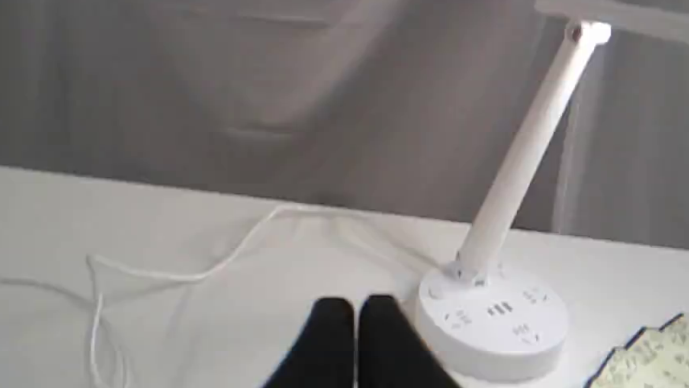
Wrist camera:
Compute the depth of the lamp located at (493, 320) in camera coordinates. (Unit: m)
0.672 meters
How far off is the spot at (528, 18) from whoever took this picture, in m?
1.505 meters
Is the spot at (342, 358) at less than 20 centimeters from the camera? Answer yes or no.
Yes
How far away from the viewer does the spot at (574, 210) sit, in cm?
166.8 centimeters
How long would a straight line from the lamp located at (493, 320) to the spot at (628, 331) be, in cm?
15.8 centimeters
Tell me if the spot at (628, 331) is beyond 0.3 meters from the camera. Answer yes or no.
Yes
